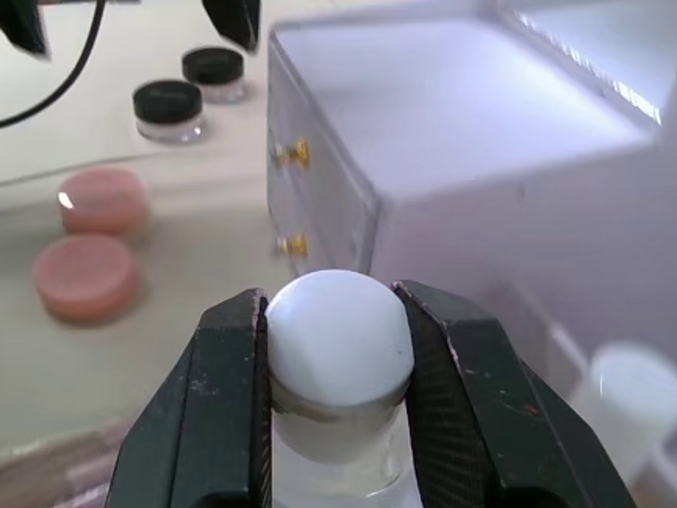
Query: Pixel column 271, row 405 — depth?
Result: 8.8 centimetres
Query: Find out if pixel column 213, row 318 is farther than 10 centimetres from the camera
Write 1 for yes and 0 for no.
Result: 0
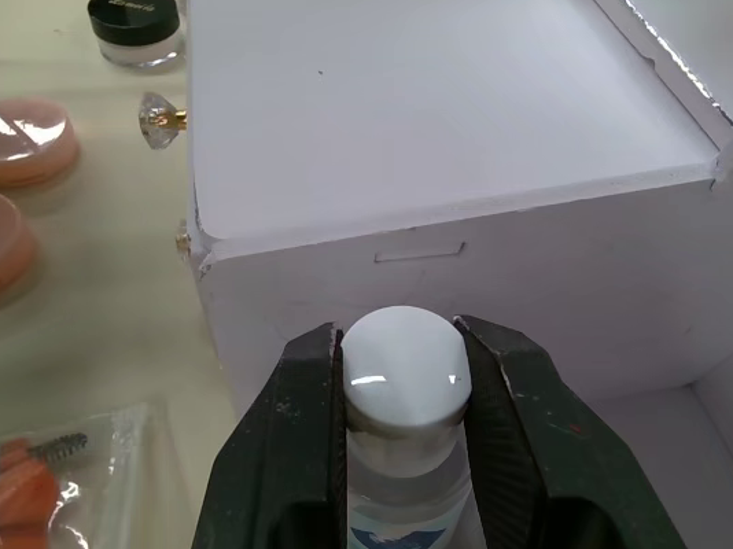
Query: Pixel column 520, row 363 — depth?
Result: 7.8 centimetres
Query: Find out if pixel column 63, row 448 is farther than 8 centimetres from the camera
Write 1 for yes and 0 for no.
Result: 1
